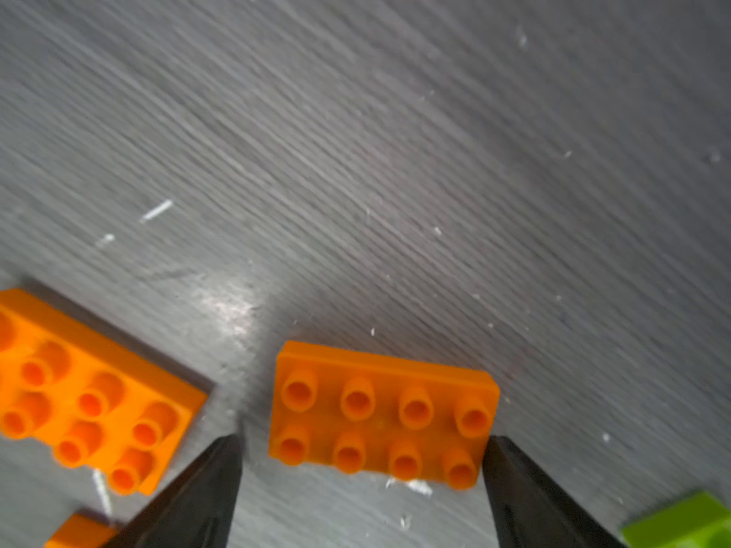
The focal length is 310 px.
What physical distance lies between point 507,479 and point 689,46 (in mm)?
111

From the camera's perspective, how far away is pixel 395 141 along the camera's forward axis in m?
0.080

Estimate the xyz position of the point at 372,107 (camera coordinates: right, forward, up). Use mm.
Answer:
(2, 78, 40)

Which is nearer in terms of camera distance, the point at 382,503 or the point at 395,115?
the point at 395,115

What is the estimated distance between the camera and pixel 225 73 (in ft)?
0.255

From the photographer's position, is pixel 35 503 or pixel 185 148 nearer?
pixel 185 148

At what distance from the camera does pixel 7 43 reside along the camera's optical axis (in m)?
0.078

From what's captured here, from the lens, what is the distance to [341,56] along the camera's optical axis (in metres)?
0.076

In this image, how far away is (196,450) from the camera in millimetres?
100

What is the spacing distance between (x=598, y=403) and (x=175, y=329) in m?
0.129

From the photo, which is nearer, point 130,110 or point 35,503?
point 130,110

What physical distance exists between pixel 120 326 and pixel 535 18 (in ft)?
0.445

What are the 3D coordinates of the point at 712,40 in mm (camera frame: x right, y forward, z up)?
(84, 73, 53)

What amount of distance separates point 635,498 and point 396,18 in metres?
0.152

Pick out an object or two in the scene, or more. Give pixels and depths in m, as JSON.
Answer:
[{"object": "orange brick", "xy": [383, 418], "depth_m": 0.082}]

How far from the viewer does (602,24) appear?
0.240 ft

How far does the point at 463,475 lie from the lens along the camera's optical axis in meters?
0.084

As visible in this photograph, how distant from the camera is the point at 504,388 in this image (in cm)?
9.2
